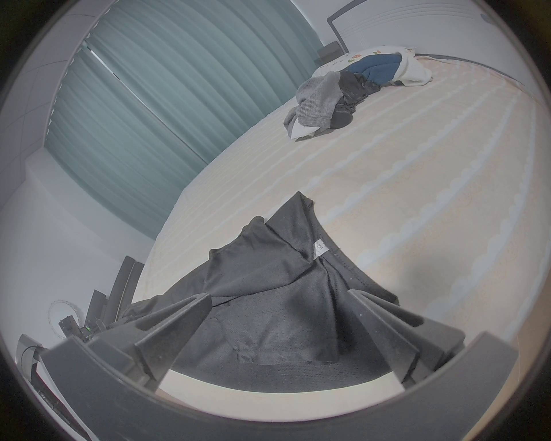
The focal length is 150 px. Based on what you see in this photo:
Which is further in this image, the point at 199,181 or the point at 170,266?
the point at 199,181

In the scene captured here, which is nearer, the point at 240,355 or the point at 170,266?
the point at 240,355

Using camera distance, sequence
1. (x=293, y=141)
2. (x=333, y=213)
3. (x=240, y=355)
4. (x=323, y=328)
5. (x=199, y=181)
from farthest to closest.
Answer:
(x=199, y=181) → (x=293, y=141) → (x=333, y=213) → (x=240, y=355) → (x=323, y=328)

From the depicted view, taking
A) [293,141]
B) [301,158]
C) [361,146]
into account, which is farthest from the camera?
[293,141]

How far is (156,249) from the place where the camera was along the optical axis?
0.71 m

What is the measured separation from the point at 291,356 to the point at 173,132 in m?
1.78

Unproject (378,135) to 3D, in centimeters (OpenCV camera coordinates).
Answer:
(18.5, -15.4, 21.2)

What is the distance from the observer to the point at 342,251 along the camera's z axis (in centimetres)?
15.3

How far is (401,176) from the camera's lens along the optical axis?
0.497ft

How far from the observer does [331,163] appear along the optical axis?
0.804 feet

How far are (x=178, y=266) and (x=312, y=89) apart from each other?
2.000ft

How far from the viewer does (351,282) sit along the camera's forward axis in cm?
12.7

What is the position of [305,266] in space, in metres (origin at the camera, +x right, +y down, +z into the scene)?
(0.031, 0.046, 0.149)

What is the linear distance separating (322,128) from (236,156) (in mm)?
516

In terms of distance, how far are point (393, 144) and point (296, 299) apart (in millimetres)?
265

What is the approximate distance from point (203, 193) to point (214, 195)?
0.18 metres

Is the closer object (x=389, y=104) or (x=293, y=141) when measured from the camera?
(x=389, y=104)

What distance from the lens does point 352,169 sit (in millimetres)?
209

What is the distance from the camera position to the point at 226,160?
2.606 ft

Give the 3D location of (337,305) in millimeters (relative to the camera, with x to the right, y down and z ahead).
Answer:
(54, 73, 113)

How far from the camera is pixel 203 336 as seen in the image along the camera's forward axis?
17.3 centimetres

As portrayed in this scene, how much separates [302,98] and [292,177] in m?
0.23

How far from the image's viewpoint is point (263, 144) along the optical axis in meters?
0.55
